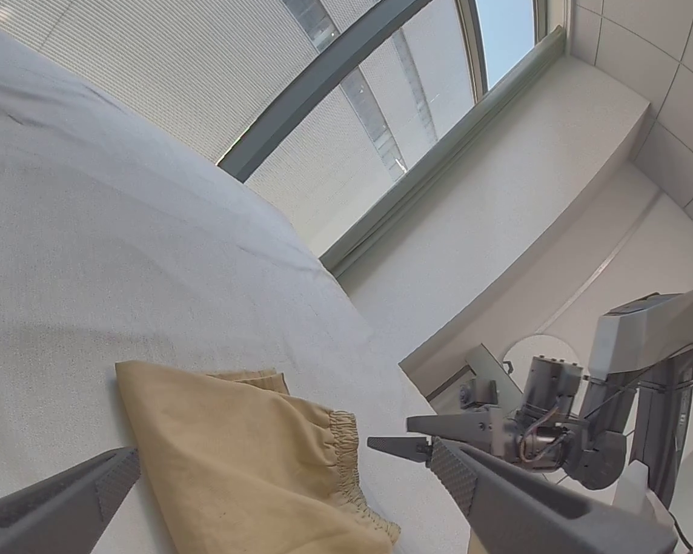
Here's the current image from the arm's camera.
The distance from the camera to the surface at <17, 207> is 19.6 centimetres.
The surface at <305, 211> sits 186.6 centimetres from the camera.
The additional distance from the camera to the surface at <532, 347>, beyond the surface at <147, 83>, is 144.0 centimetres.
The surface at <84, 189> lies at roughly 31.5 centimetres from the camera.
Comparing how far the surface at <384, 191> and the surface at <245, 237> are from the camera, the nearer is the surface at <245, 237>.
